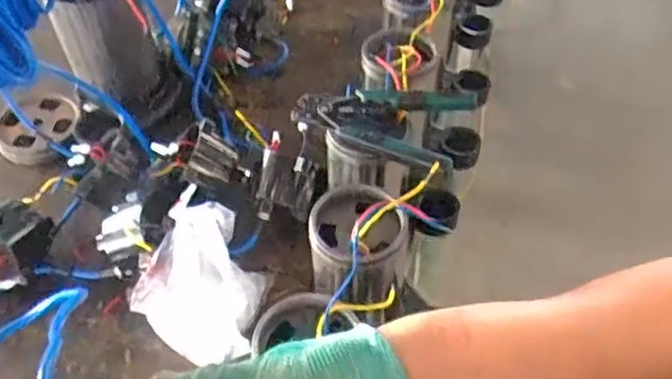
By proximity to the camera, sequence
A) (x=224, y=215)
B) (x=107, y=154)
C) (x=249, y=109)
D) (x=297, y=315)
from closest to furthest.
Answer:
(x=297, y=315) → (x=224, y=215) → (x=107, y=154) → (x=249, y=109)

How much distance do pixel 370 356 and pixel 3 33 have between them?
0.413 meters

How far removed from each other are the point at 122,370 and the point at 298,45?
0.553 m

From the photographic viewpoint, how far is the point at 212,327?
0.678 metres

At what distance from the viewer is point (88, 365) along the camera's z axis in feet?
2.158

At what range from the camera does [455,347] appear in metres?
0.350

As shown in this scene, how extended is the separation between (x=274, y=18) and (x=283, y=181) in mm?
380

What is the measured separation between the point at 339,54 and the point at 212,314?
1.666 feet

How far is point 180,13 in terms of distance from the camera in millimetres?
921

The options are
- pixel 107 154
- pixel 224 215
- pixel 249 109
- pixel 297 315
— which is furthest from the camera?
pixel 249 109

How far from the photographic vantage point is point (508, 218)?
191.9 cm

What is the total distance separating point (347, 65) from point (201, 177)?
0.358 metres

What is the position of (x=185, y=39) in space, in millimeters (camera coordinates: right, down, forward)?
(-226, -226, 966)

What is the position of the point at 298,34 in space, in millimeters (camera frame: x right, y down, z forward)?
(-58, -244, 1006)

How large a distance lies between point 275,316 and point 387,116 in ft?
0.793

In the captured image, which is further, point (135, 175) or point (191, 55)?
point (191, 55)

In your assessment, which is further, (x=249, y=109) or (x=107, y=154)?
(x=249, y=109)

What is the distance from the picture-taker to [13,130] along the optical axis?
869 millimetres

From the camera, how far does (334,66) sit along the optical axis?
1.008 meters

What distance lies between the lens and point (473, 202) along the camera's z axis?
1.845 m

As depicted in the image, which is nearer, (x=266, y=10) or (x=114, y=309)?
(x=114, y=309)

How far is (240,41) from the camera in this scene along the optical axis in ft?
3.125

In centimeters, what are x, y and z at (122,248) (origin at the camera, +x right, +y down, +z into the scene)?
(-23.0, 6.4, 69.3)
